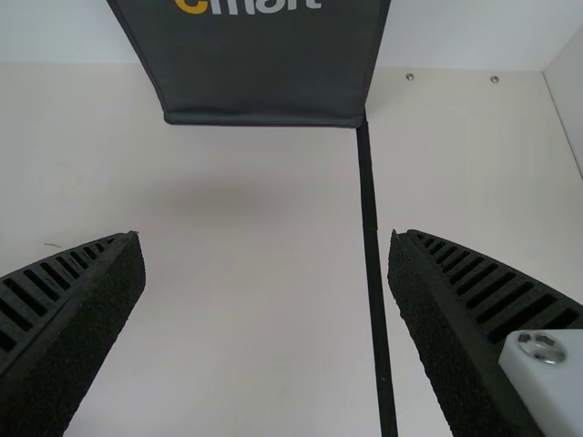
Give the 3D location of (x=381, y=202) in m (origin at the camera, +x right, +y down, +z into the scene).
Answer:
(0.121, -0.021, 0.487)

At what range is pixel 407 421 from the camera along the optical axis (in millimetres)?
378

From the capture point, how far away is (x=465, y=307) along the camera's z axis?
0.079 m

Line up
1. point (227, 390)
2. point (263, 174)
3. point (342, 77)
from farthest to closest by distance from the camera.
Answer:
point (263, 174), point (342, 77), point (227, 390)

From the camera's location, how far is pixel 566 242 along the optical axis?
0.465 m

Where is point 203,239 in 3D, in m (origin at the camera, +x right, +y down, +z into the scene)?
(-0.114, 0.028, 0.462)

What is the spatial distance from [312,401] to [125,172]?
38.7cm

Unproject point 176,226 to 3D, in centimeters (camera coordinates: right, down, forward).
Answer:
(-15.2, 1.1, 47.0)

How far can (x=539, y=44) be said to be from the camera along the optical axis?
21.51 inches

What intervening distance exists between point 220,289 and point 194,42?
29.4cm

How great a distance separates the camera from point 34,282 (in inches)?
3.31

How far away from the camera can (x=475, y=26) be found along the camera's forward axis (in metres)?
0.522

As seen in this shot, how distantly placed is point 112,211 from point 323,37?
13.69 inches

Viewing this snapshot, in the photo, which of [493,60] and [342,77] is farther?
[493,60]

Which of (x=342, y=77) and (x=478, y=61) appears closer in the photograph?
(x=342, y=77)

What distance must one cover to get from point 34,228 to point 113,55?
0.303 m

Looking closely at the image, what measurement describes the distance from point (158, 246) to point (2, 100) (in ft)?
1.216

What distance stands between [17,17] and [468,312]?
2.284ft

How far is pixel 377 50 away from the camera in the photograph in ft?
1.398

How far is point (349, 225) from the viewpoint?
47.3cm

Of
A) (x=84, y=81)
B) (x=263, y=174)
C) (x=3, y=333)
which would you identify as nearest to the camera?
(x=3, y=333)

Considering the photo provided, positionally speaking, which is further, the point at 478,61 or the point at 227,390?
the point at 478,61

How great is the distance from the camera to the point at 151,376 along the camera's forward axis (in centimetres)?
39.4
